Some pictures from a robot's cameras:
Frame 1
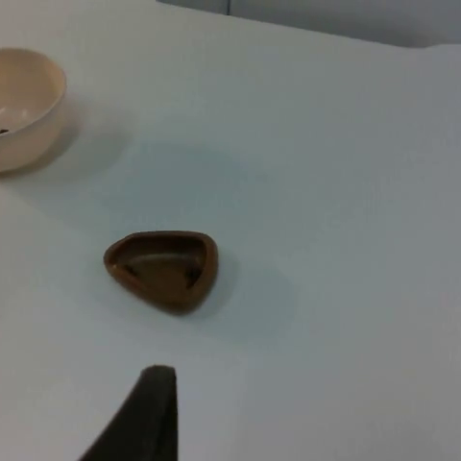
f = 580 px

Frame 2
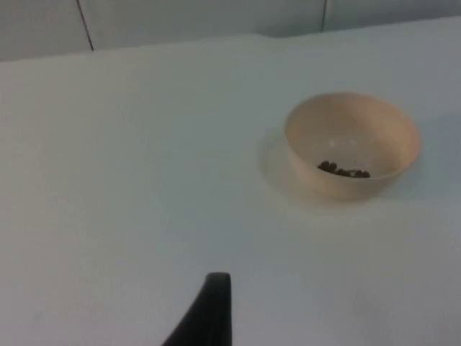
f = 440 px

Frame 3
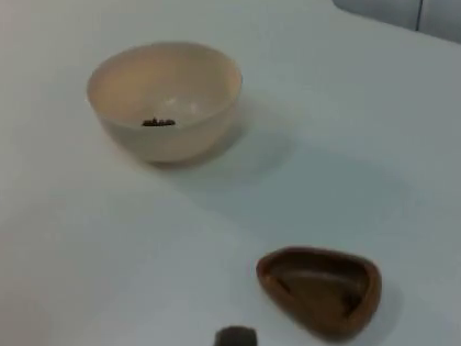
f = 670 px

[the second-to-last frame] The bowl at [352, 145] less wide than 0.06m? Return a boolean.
False
